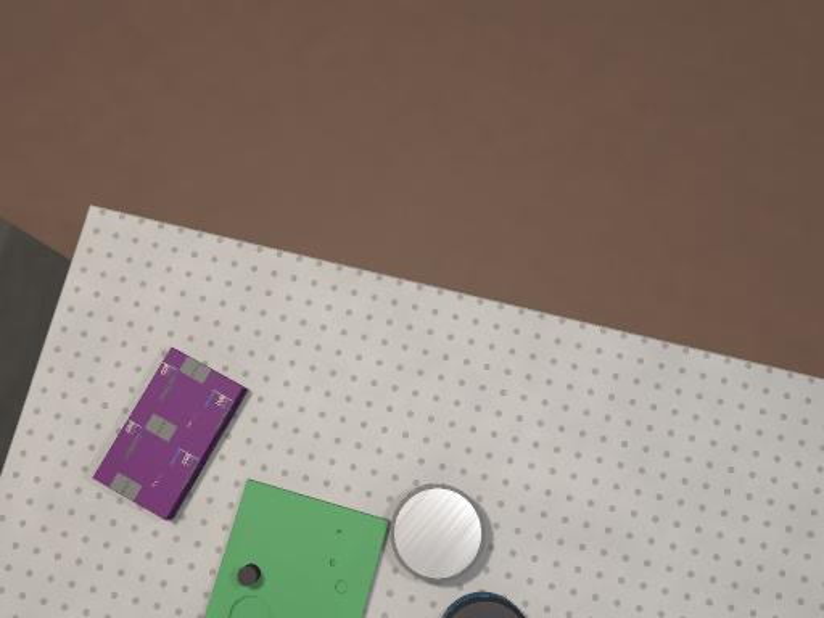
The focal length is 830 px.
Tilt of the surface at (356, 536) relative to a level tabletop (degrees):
0 degrees
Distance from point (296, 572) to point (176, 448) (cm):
16 centimeters
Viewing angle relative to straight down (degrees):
11 degrees
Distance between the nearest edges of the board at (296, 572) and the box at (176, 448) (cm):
4 centimeters
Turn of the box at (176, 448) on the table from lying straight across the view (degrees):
62 degrees
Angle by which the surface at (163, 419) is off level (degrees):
0 degrees
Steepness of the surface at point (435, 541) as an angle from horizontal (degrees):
0 degrees
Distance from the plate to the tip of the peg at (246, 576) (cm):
2 centimeters
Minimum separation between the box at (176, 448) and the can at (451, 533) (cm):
18 centimeters
